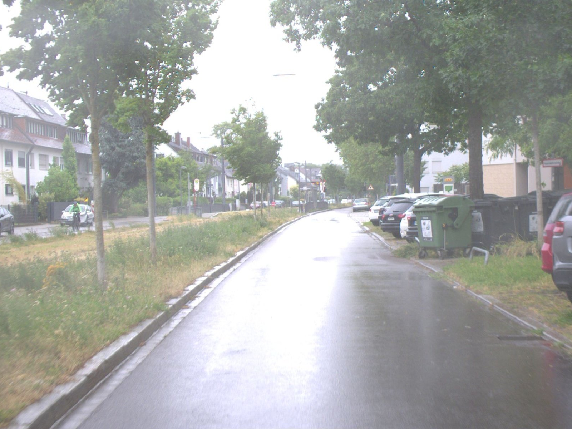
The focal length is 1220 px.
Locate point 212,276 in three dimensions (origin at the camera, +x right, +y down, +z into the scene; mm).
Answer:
(-1279, 1069, 21299)

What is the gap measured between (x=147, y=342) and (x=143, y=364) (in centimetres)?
125

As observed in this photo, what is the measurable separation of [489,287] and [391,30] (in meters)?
10.2

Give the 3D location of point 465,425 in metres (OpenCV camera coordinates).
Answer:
(1.20, 1.39, 8.16)

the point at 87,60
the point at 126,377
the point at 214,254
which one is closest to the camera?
the point at 126,377

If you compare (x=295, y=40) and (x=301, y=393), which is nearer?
(x=301, y=393)

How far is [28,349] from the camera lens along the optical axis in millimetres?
10428

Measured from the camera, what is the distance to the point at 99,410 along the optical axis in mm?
8747

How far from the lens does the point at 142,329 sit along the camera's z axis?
13.0 metres

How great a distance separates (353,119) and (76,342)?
46.1 m

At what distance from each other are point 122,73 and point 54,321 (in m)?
5.89

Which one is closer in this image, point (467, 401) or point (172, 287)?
point (467, 401)

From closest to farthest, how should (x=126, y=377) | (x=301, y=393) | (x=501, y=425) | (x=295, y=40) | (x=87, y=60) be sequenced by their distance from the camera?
(x=501, y=425), (x=301, y=393), (x=126, y=377), (x=87, y=60), (x=295, y=40)

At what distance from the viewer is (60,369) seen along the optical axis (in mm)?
9681

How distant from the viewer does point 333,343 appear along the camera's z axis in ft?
41.6

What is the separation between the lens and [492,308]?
53.2ft

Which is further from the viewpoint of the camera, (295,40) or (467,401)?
(295,40)

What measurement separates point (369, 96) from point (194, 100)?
3194 cm

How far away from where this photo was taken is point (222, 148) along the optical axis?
189 ft

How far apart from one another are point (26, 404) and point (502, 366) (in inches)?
180

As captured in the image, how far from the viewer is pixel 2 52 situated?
57.8ft

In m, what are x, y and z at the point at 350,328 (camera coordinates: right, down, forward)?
(0.74, 1.29, 14.07)

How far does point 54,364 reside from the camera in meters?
9.98
